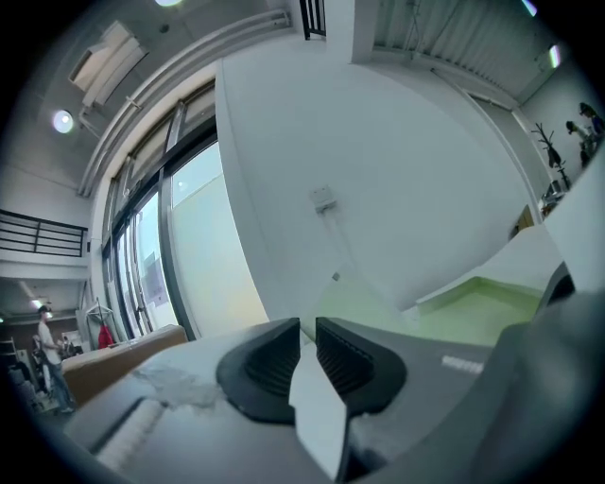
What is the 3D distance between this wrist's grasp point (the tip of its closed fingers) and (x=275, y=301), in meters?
0.45

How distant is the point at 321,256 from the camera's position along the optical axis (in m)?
0.53

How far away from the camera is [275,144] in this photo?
24.08 inches

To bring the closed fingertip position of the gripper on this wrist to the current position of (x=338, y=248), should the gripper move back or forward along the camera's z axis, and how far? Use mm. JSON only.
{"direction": "forward", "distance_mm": 412}

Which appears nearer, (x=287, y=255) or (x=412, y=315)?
(x=412, y=315)

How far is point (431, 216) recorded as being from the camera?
1.580 ft

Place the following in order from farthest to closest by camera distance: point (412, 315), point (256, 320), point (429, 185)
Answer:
point (256, 320)
point (429, 185)
point (412, 315)

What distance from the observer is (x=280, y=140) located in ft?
2.00

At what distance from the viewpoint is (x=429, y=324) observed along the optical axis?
27.9 centimetres

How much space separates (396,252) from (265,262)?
0.50 metres

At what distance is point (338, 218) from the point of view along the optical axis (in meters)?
0.54

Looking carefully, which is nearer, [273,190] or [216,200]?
[273,190]

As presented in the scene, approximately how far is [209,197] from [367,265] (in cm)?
126.6

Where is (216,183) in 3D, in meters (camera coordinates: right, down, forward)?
(-0.765, -0.522, 1.032)

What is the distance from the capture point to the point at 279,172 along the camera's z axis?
1.931ft

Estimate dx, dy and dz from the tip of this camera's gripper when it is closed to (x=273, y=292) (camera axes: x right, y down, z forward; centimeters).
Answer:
(-13.6, 12.4, 40.6)

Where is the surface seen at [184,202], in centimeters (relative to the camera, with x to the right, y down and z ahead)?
(-116.7, -40.8, 108.2)

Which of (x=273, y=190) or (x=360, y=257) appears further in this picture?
(x=273, y=190)

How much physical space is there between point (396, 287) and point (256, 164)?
80.1 cm

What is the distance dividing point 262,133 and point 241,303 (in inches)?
41.56

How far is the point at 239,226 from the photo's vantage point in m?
0.56

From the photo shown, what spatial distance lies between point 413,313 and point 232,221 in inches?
44.55

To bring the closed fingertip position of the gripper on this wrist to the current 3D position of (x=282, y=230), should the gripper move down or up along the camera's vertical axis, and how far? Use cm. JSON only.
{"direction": "up", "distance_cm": 11.4}

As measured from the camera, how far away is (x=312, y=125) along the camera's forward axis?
60.1 centimetres

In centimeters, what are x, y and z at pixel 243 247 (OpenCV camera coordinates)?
(-26.0, 0.6, 54.8)

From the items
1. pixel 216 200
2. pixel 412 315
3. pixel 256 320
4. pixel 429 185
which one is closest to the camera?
pixel 412 315

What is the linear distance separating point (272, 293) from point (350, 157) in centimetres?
65.5
